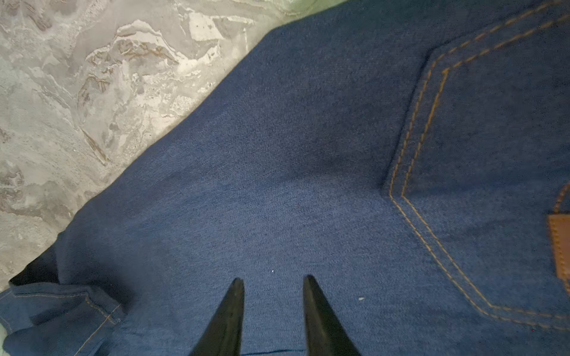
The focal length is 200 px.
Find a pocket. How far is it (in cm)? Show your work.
Location: (481, 167)
Edge pixels: (478, 31), (478, 311)
Apparent size = 311 - 31 = 280 px
Physical size ~ 13.7 cm
Depth = focal length * physical size / apparent size = 200 * 13.7 / 280 = 9.8 cm
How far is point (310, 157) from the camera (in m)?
0.129
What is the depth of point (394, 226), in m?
0.129
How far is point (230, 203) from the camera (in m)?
0.170
